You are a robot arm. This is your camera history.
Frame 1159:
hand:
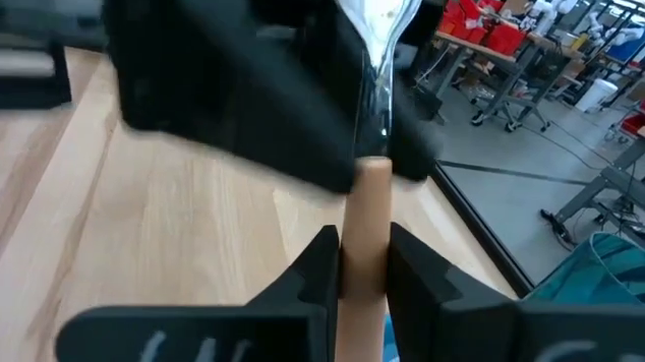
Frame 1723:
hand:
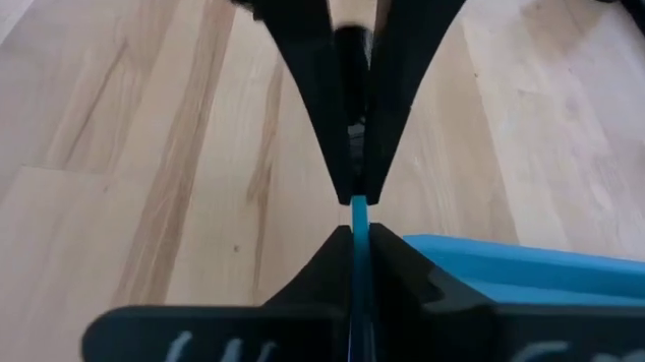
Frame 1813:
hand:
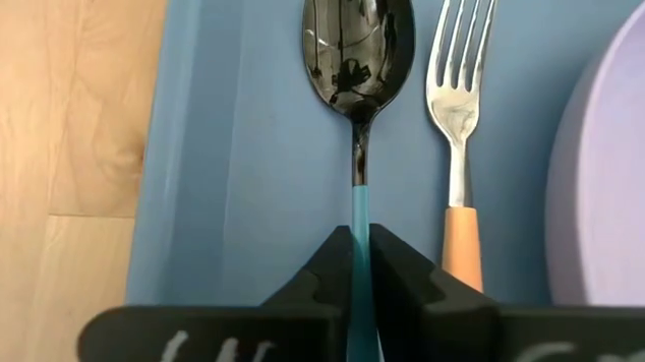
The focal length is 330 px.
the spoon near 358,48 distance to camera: 11.7 cm.
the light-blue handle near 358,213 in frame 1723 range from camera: 10.6 cm.
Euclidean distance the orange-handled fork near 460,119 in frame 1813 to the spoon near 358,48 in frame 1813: 5.0 cm.
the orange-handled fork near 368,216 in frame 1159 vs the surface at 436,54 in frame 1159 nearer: The orange-handled fork near 368,216 in frame 1159.
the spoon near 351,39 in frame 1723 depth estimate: 9.2 cm.
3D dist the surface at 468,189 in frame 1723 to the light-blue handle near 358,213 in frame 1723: 18.0 cm.
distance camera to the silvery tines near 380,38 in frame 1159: 9.1 cm.
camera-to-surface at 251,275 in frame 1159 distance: 31.7 cm.
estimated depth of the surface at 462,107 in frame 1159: 353.6 cm.
